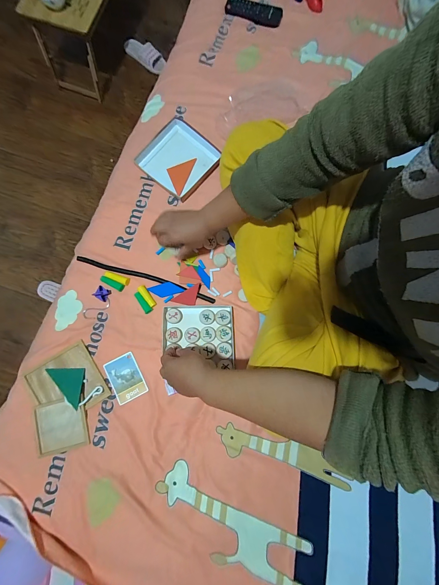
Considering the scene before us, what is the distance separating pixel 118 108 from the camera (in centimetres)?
122.2

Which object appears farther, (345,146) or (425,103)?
(345,146)

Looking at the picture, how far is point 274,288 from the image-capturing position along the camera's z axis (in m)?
0.522

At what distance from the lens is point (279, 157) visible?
1.136 feet

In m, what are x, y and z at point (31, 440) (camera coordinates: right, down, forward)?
(-0.409, 0.321, 0.513)

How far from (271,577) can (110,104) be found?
184.0 centimetres

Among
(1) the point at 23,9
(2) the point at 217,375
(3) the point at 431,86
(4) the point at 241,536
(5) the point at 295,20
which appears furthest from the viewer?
(1) the point at 23,9

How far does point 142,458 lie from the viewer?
0.516 metres

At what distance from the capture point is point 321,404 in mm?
289

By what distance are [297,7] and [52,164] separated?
1157 mm

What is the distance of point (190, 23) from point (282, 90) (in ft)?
1.216

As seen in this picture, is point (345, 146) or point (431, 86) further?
point (345, 146)

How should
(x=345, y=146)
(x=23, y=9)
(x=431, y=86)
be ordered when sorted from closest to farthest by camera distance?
(x=431, y=86) < (x=345, y=146) < (x=23, y=9)

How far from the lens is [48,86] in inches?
47.03

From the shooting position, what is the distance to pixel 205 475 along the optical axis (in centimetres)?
51.0

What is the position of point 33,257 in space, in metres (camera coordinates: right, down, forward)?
(-0.836, -0.159, 1.063)

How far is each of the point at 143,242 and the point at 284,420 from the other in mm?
503

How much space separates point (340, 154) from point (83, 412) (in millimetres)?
674

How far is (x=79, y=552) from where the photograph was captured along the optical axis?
47.7cm

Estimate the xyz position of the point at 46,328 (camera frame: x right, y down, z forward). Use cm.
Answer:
(-41.6, 8.6, 56.8)

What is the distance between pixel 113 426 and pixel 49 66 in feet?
5.484

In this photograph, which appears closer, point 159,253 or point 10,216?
point 159,253

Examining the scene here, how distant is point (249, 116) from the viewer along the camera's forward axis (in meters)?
0.648
